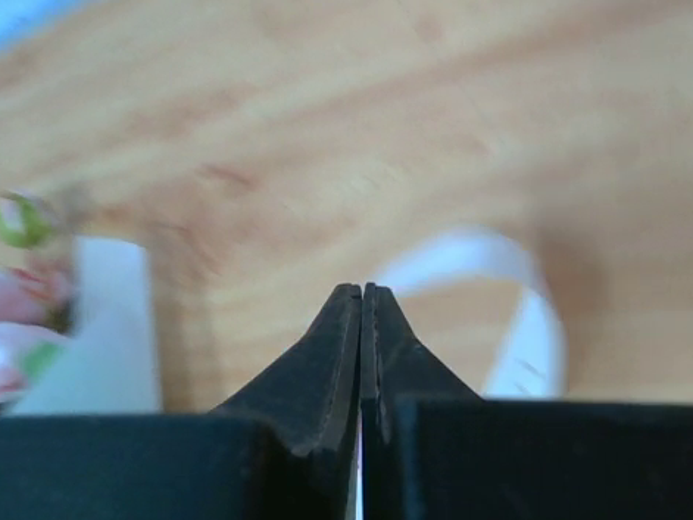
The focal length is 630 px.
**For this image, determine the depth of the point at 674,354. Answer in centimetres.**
about 18.0 cm

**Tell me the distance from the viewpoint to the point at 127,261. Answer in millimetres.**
about 310 mm

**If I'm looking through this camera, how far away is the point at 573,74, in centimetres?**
about 20.3 cm

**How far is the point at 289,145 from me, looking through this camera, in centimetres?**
about 26.8 cm

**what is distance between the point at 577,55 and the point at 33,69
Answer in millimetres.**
about 337 mm

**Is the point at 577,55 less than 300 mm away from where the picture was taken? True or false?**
true

